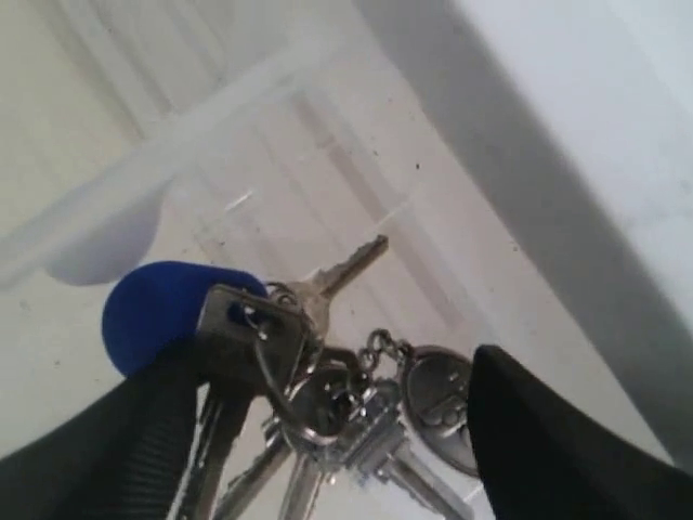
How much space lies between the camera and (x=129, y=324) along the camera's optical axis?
11.7 centimetres

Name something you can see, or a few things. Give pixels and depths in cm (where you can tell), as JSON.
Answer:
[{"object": "blue fob", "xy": [164, 309], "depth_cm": 11.5}, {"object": "keys", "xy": [326, 402]}, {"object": "grey oval tag", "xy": [439, 406]}]

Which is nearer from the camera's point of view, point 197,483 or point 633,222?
point 197,483

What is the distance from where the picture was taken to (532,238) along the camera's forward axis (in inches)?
12.13

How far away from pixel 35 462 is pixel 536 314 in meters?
0.275

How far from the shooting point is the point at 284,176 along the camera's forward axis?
27.7cm

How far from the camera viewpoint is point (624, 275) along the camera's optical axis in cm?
29.6

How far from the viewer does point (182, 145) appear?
0.268 meters

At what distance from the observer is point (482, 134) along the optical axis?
308mm

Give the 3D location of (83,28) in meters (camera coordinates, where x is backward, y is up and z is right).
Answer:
(-0.267, 0.104, -0.129)

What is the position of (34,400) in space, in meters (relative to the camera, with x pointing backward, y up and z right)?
(-0.231, -0.069, -0.133)

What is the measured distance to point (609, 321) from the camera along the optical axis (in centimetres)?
30.3

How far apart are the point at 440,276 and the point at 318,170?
3.43 inches

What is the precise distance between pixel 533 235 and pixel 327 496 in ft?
0.585

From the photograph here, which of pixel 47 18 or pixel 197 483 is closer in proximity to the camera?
pixel 197 483

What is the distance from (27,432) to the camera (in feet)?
0.747

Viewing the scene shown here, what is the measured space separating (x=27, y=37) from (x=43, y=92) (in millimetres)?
29

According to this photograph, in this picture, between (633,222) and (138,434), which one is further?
(633,222)
